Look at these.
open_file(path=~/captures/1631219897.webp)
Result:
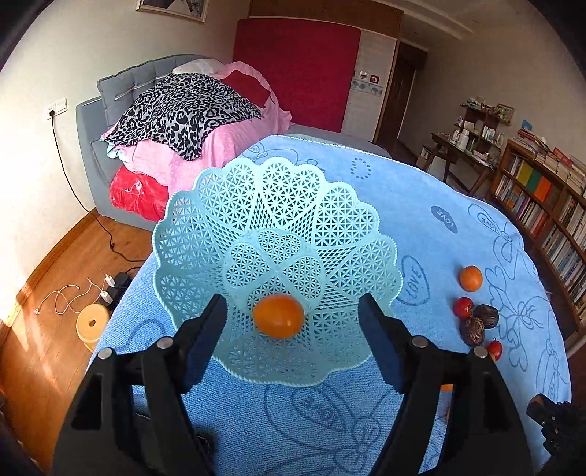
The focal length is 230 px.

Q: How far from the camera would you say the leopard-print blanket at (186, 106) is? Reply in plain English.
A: From where the picture was taken, the leopard-print blanket at (186, 106) is about 89.5 centimeters away.
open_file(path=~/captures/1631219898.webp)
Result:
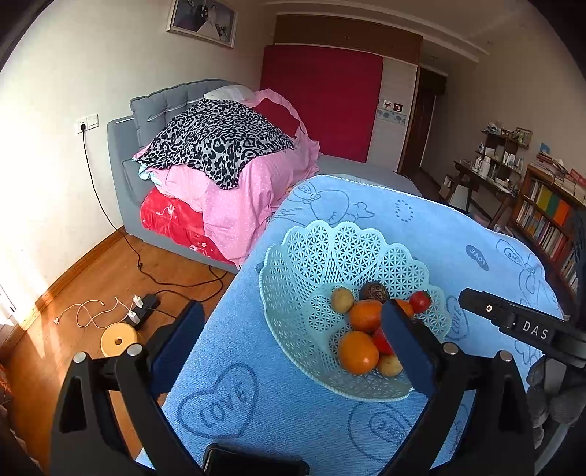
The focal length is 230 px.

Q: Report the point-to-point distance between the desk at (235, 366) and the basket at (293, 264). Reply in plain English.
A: A string stretched from the desk at (235, 366) to the basket at (293, 264) would measure 12.9 centimeters.
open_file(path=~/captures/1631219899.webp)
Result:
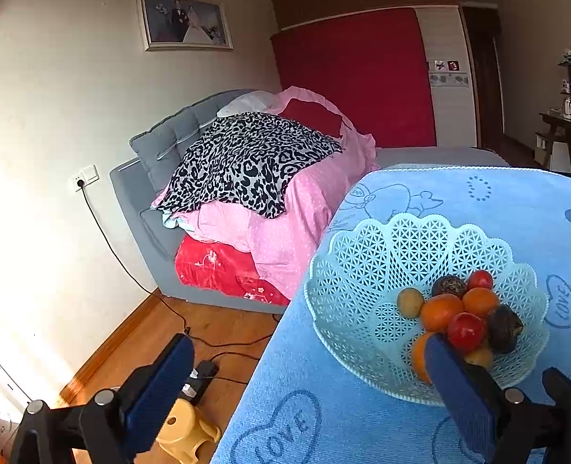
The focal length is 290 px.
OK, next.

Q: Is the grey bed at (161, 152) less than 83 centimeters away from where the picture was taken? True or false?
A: false
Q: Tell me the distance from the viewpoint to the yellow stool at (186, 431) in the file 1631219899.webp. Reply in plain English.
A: As far as I can tell, the yellow stool at (186, 431) in the file 1631219899.webp is 73.2 centimeters from the camera.
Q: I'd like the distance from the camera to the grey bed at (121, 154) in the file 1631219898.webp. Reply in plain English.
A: The distance between the lens and the grey bed at (121, 154) in the file 1631219898.webp is 110.1 centimeters.
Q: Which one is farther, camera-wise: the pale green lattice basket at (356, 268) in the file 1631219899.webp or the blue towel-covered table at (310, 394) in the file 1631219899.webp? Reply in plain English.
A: Between the pale green lattice basket at (356, 268) in the file 1631219899.webp and the blue towel-covered table at (310, 394) in the file 1631219899.webp, the greater distance from the camera belongs to the pale green lattice basket.
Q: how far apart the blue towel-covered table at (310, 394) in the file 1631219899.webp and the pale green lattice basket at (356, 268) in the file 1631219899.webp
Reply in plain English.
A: As the crow flies, the blue towel-covered table at (310, 394) in the file 1631219899.webp to the pale green lattice basket at (356, 268) in the file 1631219899.webp is 13.6 centimeters.
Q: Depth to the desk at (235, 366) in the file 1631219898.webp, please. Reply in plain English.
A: The desk at (235, 366) in the file 1631219898.webp sits 17.7 centimeters from the camera.
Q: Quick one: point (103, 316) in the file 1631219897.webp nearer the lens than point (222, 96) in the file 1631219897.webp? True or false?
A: true
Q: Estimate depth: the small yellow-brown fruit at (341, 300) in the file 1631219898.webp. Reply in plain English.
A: Along the camera's viewing axis, the small yellow-brown fruit at (341, 300) in the file 1631219898.webp is 23.2 centimeters out.
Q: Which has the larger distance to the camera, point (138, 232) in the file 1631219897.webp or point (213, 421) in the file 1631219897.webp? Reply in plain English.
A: Between point (138, 232) in the file 1631219897.webp and point (213, 421) in the file 1631219897.webp, the one lying at greater depth is point (138, 232) in the file 1631219897.webp.
